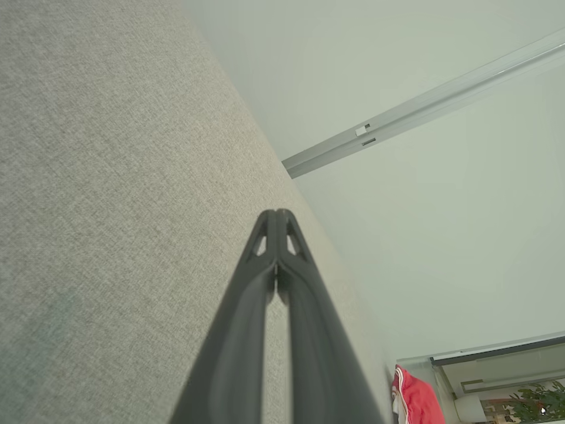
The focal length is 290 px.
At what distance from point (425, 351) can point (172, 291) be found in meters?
1.217

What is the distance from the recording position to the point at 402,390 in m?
0.506

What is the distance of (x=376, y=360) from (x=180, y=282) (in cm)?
44.0

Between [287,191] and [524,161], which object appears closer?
[287,191]

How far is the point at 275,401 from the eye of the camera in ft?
0.744

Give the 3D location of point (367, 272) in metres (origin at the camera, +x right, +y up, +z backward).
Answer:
(0.280, -0.202, -0.972)

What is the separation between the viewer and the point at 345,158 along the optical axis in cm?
74.9

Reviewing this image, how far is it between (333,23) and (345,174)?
0.357 meters

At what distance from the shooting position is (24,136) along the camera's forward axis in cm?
12.8

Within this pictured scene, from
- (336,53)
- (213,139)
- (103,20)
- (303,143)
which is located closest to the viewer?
(103,20)

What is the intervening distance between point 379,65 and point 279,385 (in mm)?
603

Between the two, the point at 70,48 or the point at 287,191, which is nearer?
the point at 70,48

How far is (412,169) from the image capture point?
737 mm

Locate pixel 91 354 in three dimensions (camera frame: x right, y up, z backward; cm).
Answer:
(-8.9, -6.6, -12.8)

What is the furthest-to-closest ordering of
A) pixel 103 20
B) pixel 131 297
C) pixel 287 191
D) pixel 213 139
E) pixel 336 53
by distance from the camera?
pixel 336 53
pixel 287 191
pixel 213 139
pixel 103 20
pixel 131 297

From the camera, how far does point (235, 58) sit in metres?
0.619

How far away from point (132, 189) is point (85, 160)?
3.1 centimetres

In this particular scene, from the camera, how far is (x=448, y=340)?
1069 millimetres

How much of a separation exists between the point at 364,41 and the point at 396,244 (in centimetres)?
57.0

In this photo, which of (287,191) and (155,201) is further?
(287,191)

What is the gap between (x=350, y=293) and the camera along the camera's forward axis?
19.63 inches

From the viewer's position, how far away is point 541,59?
1.781ft

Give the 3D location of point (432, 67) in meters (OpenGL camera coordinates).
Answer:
(0.303, 0.291, -0.579)
